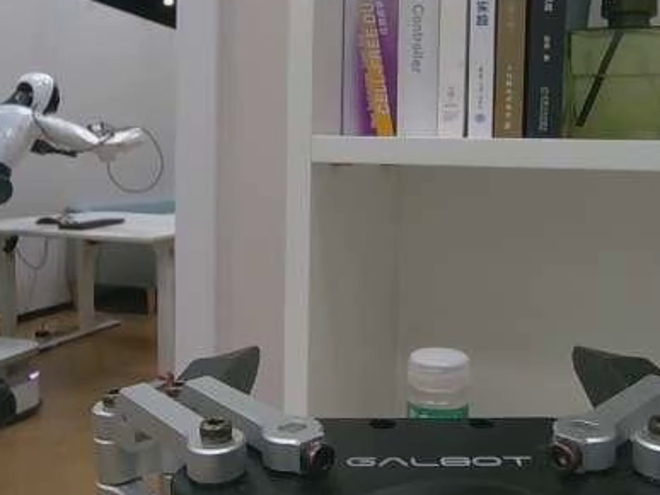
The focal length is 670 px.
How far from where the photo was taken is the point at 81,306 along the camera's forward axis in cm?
386.4

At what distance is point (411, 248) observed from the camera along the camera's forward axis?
67.9 centimetres

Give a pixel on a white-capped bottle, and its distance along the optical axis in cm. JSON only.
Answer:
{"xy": [439, 384], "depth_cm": 42.6}

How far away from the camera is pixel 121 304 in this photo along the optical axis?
4488 mm

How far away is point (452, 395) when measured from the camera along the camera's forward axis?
427mm

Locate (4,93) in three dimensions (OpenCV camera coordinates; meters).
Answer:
(-1.827, -0.872, 3.836)

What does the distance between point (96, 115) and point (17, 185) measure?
0.86 metres

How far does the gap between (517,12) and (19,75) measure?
4.07m

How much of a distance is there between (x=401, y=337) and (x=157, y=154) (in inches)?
176.12

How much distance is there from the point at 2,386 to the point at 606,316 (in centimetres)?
252.7

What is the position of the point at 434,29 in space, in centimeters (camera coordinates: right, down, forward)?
(7.4, -15.6, 46.8)

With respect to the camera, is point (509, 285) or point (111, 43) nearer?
point (509, 285)

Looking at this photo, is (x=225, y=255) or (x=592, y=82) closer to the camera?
(x=592, y=82)

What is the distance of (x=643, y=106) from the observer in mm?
479

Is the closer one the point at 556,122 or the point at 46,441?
the point at 556,122

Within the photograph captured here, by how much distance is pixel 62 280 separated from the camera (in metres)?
4.22

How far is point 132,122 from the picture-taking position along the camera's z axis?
15.579ft

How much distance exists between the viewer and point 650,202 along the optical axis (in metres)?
0.59
